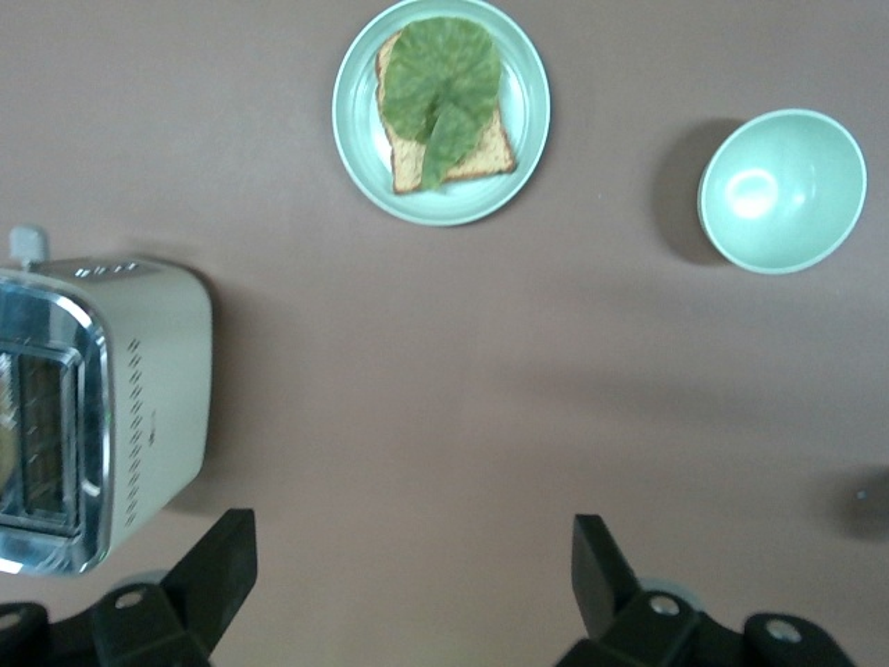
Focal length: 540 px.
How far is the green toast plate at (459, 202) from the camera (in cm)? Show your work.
Real size ≈ 19.8 cm
Edges: (332, 113), (549, 113)
Size in the image = 549 - 332 = 217 px
Depth = focal length · real size / size in the image = 540 · 19.8 / 217 = 49.3 cm
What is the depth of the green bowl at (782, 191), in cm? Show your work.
Real size ≈ 13.3 cm
Edges: (729, 137), (837, 245)
Size in the image = √((837 - 729)² + (245 - 137)²) = 153 px
Depth = focal length · real size / size in the image = 540 · 13.3 / 153 = 46.9 cm
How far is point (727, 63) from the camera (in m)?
0.484
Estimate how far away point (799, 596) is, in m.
0.596
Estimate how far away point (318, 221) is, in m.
0.541
